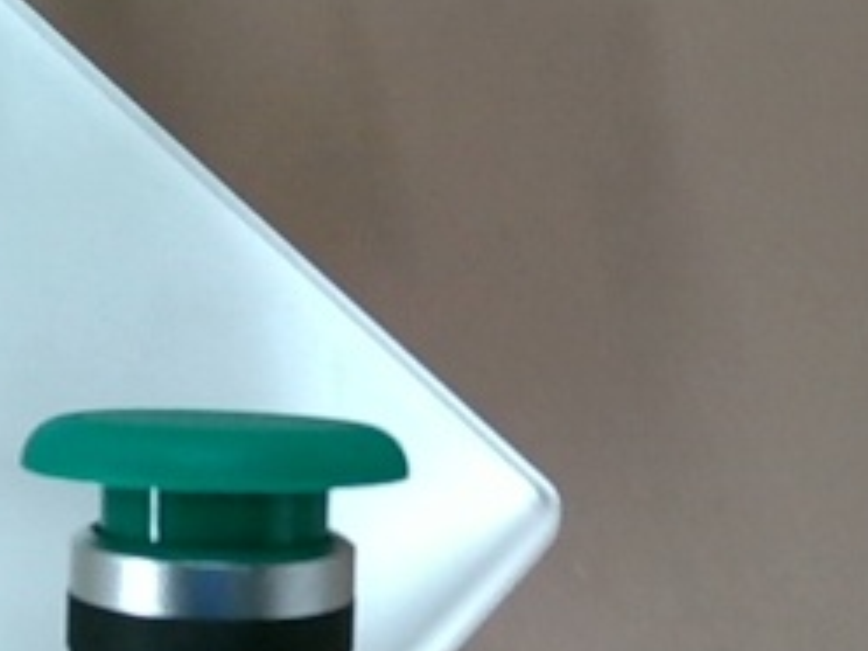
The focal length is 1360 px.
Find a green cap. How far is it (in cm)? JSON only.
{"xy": [201, 484], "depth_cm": 12.2}
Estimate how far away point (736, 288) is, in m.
0.407
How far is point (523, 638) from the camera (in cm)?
40.4
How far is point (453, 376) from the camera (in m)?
0.412
